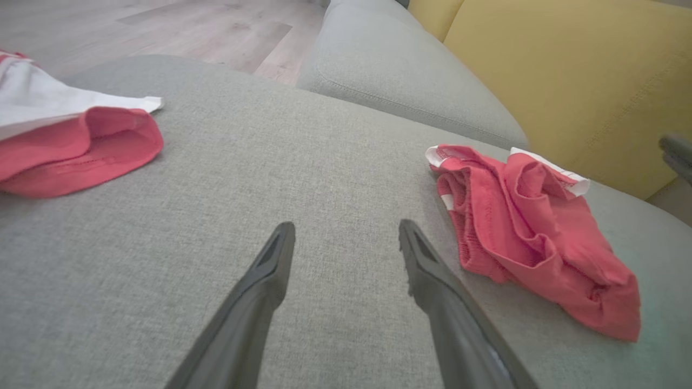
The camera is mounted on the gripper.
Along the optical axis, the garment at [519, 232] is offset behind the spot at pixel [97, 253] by 2.5 cm.
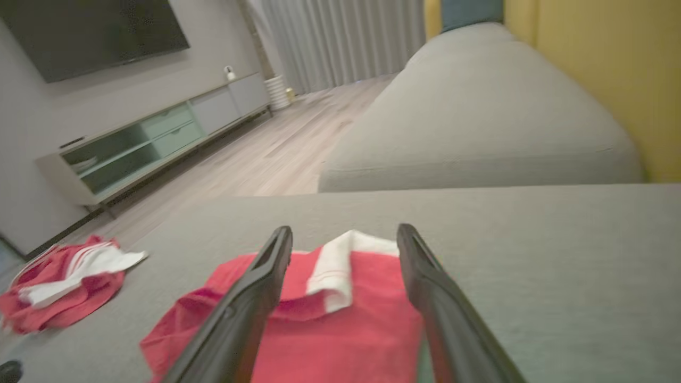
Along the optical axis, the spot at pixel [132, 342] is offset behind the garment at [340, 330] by 10.1 cm.
